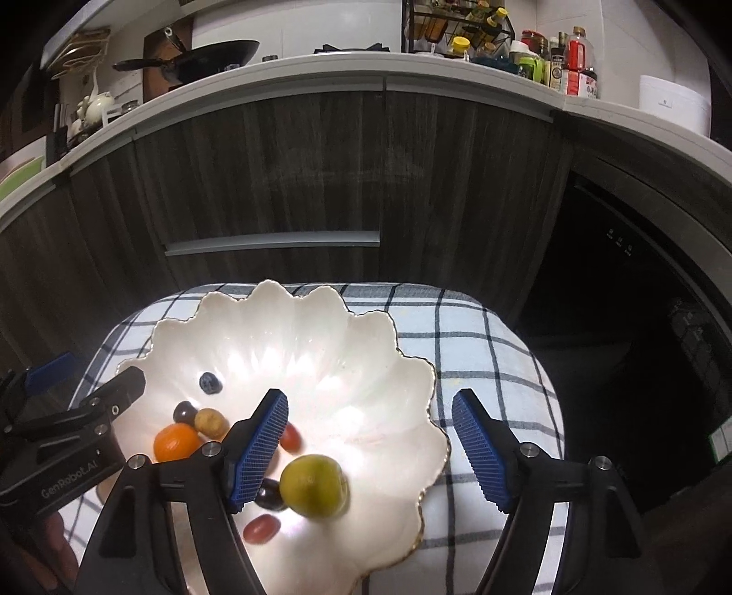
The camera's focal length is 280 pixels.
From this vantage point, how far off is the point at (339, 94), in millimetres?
399 mm from the camera.
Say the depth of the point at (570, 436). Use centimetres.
I'd estimate 45.9 cm.
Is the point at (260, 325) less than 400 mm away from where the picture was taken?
Yes
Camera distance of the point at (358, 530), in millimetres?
Looks like 155 mm.
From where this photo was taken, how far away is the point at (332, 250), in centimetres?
63.3 cm or so.
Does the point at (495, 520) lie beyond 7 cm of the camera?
Yes
